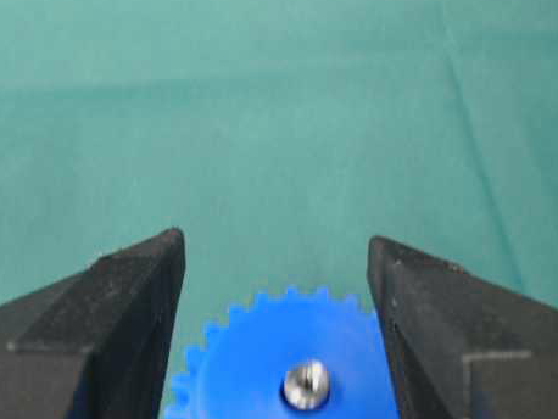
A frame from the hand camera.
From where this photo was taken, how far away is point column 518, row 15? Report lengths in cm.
~35 cm
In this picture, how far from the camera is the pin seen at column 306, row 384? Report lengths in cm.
~21 cm
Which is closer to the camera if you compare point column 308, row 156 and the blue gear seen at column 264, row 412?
the blue gear seen at column 264, row 412
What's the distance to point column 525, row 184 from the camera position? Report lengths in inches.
~12 in
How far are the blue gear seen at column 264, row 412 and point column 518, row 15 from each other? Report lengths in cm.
~23 cm
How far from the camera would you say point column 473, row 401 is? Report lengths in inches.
~4 in
